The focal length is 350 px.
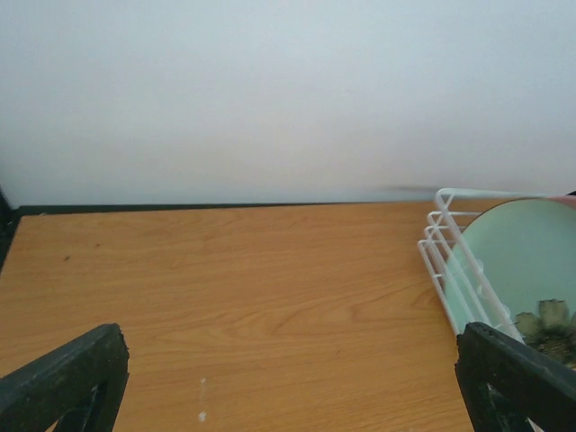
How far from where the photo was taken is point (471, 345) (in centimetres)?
8.7

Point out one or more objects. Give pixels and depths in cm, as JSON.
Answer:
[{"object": "mint plate", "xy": [517, 261], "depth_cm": 42.3}]

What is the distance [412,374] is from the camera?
41.0 centimetres

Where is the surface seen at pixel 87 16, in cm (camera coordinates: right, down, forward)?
(-19.5, -19.8, 34.3)

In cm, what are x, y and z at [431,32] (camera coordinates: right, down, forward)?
(17.5, -22.0, 41.6)

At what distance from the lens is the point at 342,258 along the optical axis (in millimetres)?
512

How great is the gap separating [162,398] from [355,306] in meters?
0.251

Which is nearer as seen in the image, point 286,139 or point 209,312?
point 209,312

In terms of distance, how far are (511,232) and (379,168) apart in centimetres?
21.6

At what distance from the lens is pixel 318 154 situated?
0.530m

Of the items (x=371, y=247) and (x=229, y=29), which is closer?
(x=229, y=29)

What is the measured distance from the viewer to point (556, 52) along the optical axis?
0.467 m

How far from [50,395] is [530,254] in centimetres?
48.6

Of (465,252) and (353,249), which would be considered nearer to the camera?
(465,252)

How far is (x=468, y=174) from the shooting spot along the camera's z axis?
0.624 m

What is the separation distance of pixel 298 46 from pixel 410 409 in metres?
0.425

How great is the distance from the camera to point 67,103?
1.332 feet

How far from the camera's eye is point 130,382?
359 millimetres
